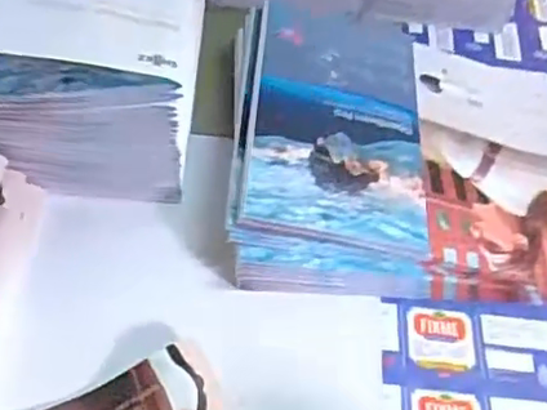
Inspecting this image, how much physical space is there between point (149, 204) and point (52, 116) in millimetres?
77

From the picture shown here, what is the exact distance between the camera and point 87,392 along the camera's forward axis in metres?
0.35

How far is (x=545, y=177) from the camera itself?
0.48 metres

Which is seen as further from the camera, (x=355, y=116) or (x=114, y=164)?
(x=355, y=116)

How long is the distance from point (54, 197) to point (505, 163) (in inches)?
10.88

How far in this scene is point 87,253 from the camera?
1.304 ft

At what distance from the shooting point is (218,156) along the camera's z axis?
1.478 feet

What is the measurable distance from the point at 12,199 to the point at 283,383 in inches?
7.17

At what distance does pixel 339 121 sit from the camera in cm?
43.6

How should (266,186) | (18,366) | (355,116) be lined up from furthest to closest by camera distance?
(355,116) → (266,186) → (18,366)

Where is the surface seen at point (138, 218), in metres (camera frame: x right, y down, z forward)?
(-0.078, 0.008, 0.420)

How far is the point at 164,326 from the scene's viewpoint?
38.1 centimetres

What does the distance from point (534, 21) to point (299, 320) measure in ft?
1.04

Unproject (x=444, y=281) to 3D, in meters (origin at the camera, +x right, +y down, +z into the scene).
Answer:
(0.093, 0.042, 0.410)

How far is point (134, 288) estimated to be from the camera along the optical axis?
39.4cm

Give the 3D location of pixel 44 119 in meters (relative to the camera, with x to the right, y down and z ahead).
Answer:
(-0.122, -0.046, 0.385)

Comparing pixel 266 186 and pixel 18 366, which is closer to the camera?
pixel 18 366

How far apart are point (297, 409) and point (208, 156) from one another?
0.17 m

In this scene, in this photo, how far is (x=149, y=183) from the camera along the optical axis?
0.41 meters

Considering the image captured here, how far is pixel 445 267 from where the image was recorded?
1.335 ft

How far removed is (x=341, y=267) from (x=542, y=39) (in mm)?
274

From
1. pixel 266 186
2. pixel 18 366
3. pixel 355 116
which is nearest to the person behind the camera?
pixel 18 366
